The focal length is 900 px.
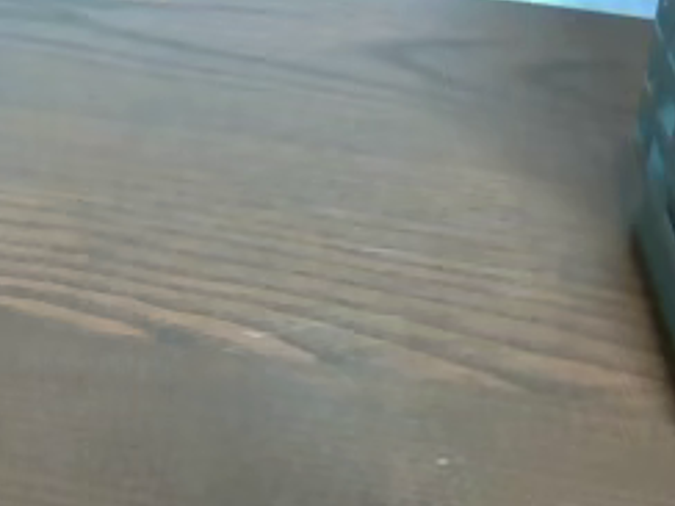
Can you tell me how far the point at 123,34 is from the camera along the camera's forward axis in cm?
51.5

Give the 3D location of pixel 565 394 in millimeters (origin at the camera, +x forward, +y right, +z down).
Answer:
(321, 83, 51)

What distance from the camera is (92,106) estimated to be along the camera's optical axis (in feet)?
1.477

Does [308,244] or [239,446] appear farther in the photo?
[308,244]

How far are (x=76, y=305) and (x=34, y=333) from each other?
0.019m

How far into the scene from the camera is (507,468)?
291mm

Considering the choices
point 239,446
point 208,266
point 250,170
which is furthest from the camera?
point 250,170

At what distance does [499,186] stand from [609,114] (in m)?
0.105

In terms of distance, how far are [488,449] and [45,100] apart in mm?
285

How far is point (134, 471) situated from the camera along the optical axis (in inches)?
11.02

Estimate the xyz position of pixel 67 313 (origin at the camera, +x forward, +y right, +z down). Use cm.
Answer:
(33.5, -10.0, 2.3)

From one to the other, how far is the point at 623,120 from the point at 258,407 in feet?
0.924

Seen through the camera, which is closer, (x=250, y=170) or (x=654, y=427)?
(x=654, y=427)

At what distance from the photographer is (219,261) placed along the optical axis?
0.365 m

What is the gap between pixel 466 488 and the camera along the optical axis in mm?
284

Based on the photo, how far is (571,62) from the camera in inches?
20.94

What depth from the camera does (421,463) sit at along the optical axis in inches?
11.45

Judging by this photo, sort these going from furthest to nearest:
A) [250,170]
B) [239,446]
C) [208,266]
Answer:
[250,170] > [208,266] > [239,446]

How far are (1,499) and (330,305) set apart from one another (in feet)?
0.453

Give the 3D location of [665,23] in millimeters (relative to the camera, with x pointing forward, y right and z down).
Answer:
(351, 127, -88)

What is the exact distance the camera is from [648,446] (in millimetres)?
303

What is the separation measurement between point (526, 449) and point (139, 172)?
0.705ft
